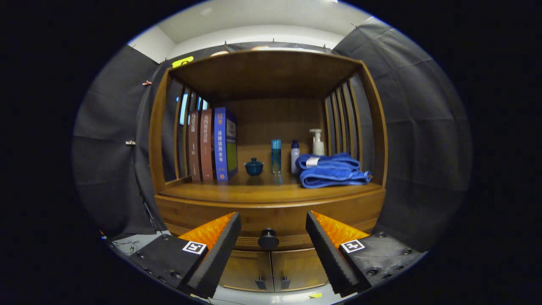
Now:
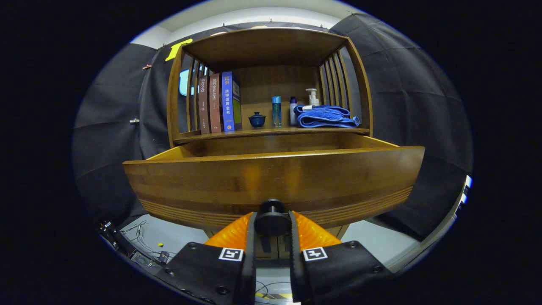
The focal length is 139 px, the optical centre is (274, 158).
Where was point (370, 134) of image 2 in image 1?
[387, 186]
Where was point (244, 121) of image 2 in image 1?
[240, 165]
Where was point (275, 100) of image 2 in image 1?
[274, 144]
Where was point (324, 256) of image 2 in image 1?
on the gripper
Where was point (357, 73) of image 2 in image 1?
[373, 108]
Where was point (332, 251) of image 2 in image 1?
on the gripper
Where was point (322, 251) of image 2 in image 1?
on the gripper
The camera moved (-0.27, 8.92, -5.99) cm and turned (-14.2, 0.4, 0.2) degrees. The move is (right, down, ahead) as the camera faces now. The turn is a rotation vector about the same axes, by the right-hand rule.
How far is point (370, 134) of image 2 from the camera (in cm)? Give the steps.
Match in image 1: (387, 186)
Lens distortion: too large to triangulate
Depth ≈ 30.6 cm
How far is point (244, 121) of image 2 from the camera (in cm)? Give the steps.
Match in image 1: (240, 165)
Lens distortion: too large to triangulate
Depth ≈ 64.9 cm
